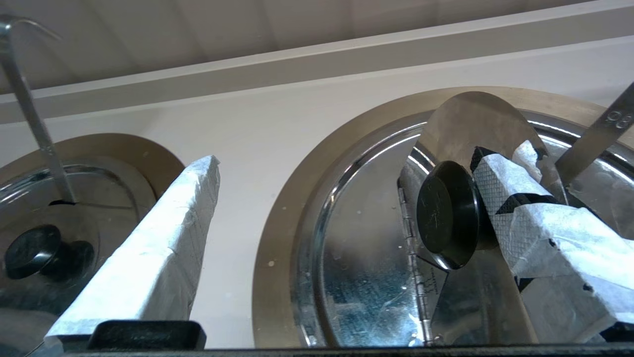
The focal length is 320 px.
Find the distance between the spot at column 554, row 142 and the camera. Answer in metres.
0.224 meters
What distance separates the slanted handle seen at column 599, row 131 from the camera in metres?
0.189 meters
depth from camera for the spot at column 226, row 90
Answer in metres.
0.320 meters
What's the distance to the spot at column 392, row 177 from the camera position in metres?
0.236 meters
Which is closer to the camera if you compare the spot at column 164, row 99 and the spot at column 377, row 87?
The spot at column 377, row 87
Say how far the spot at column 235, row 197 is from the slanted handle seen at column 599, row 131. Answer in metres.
0.246 meters
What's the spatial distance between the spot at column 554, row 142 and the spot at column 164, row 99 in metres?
0.349 meters
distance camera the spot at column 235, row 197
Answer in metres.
0.254 meters
